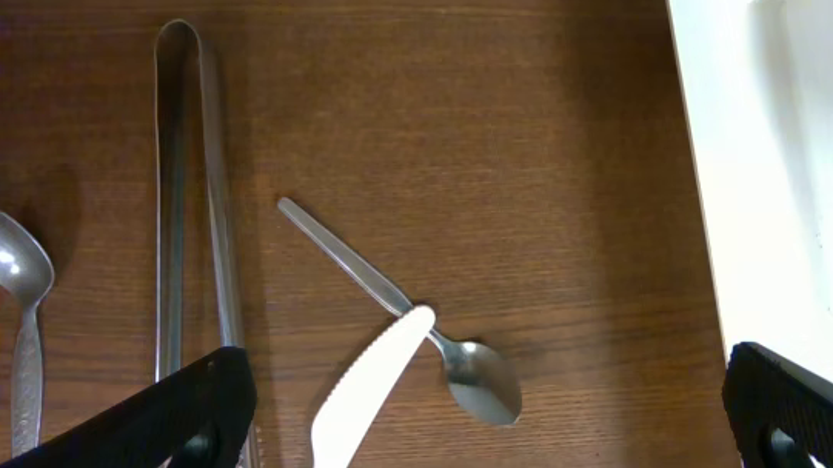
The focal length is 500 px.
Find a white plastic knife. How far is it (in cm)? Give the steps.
Location: (348, 410)
Endpoints: (345, 372), (386, 397)
Span in the image = √((386 - 345)² + (397 - 372)²) = 48 px
Physical span ≈ 2.1 cm
Depth = focal length · physical span / span in the image = 500 · 2.1 / 48 = 21.9 cm
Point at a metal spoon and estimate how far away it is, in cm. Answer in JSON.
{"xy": [482, 381], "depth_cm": 21.2}
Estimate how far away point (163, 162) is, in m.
0.23
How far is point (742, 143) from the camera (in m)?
0.24
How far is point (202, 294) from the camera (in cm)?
22.1
